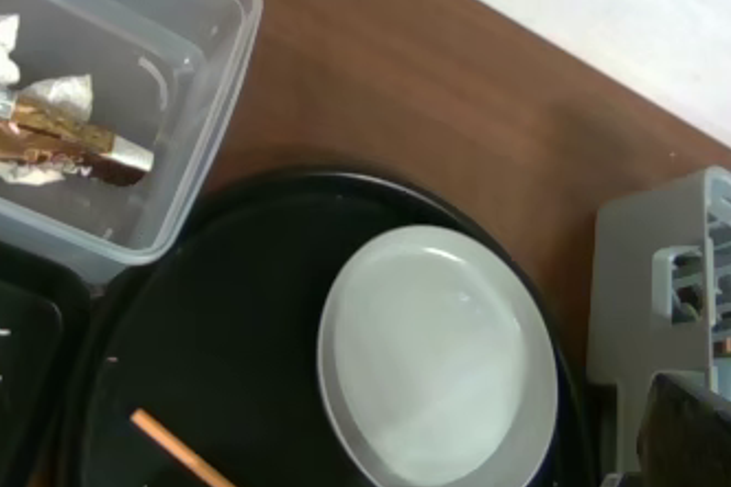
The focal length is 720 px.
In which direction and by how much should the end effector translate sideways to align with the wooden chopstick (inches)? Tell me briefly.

Should be 3 in to the left.

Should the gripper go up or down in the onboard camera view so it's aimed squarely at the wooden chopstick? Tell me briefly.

Shift down.

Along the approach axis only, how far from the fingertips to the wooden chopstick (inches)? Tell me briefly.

9 in more.

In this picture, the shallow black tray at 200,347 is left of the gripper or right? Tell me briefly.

Pretty sure it's left.

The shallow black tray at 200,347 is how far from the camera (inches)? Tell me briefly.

Maybe 17 in.

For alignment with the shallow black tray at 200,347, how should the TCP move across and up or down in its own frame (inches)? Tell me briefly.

You'd move 2 in to the left and 8 in down.

